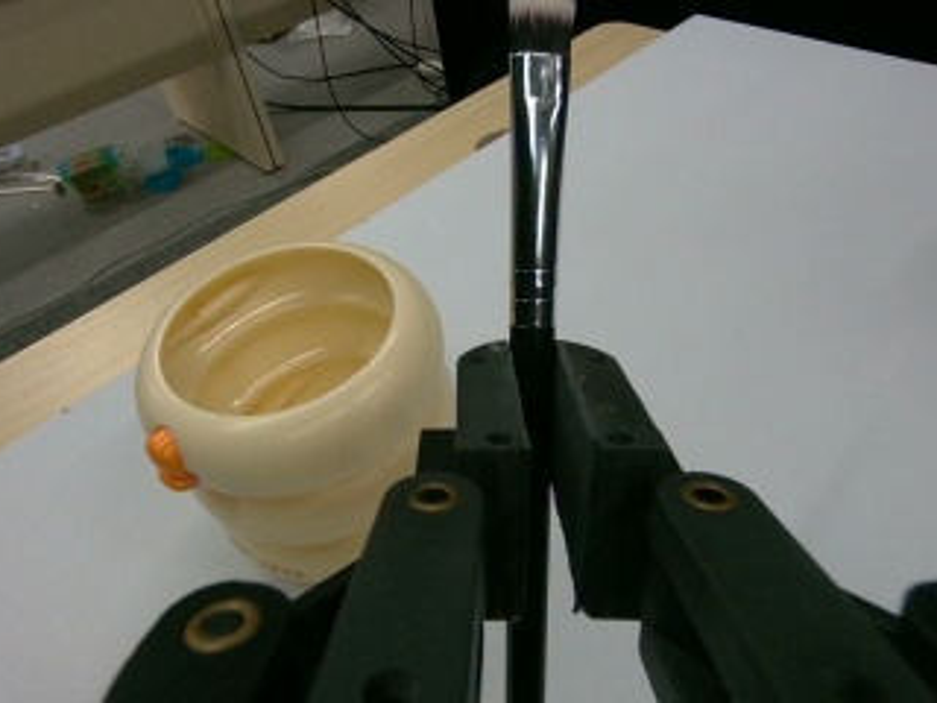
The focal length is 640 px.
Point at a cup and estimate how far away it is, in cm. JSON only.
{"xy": [291, 373], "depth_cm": 26.6}
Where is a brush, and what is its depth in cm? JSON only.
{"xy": [528, 65], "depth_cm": 8.7}
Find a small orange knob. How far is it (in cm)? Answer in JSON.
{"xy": [180, 478], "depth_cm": 19.2}
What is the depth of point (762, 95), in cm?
46.6
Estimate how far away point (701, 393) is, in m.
0.296
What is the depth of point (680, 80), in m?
0.494
